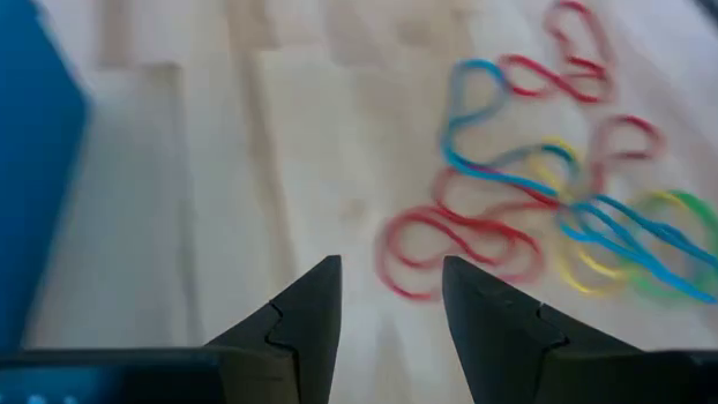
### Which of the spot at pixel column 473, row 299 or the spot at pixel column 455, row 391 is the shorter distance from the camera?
The spot at pixel column 473, row 299

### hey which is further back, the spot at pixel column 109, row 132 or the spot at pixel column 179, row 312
The spot at pixel column 109, row 132

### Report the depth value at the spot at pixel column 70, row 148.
Roughly 17.6 centimeters

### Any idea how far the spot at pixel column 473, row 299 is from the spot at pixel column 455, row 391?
Roughly 8.9 centimeters

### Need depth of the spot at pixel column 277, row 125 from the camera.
Roughly 19.9 centimeters

